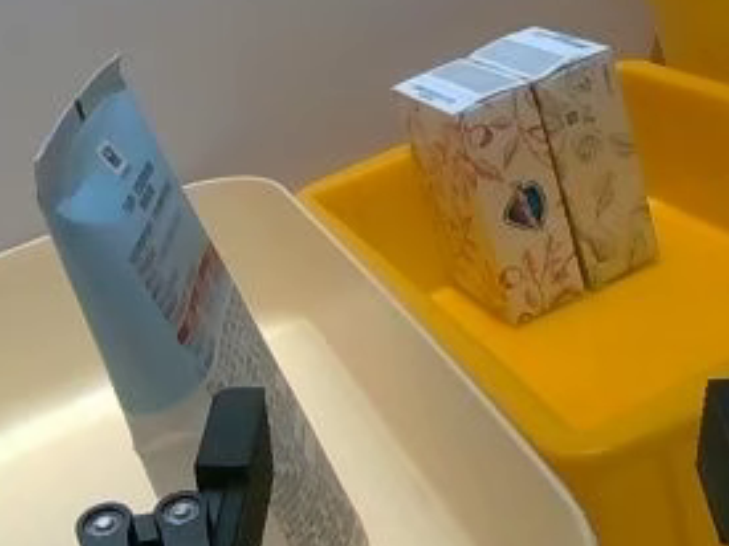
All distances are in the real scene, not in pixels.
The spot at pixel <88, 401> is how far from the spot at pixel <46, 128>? Approximately 12.3 centimeters.
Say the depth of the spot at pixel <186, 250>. Roughly 26.1 centimeters from the viewpoint.
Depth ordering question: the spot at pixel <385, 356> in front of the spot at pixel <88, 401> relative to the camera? Yes
